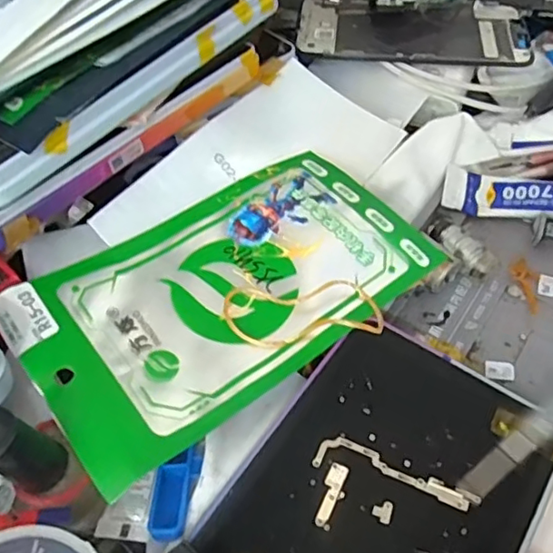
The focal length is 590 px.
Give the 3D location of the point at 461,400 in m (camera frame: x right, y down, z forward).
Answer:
(0.075, 0.050, 0.241)

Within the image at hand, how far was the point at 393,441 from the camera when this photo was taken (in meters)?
0.24

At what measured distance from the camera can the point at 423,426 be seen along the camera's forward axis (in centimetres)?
24.0

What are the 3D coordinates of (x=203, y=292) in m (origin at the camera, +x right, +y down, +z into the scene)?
(-0.032, 0.007, 0.265)

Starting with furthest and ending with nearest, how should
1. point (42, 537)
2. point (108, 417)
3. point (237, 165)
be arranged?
point (237, 165)
point (108, 417)
point (42, 537)

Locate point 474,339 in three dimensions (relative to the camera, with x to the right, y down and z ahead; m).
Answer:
(0.094, 0.030, 0.281)

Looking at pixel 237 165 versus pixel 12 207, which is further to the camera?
pixel 237 165

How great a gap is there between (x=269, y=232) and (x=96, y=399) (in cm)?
10.9

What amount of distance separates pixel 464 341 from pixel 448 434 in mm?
56

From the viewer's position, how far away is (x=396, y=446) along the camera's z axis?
23.6cm

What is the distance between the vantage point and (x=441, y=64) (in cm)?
35.3

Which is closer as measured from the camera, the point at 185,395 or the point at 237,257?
the point at 185,395

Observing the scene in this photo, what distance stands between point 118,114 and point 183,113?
46 millimetres

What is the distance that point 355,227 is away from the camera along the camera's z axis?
0.28 metres

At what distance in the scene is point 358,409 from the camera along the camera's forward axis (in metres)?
0.24

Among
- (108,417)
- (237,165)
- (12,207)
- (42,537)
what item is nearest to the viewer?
(42,537)

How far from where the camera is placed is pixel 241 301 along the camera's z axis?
0.26 m

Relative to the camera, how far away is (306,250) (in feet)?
0.91

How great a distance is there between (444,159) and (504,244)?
6.0cm

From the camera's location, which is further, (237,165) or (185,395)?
(237,165)

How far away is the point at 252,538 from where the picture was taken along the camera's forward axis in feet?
0.71

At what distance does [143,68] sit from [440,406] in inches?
7.68

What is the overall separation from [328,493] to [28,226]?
0.16 m
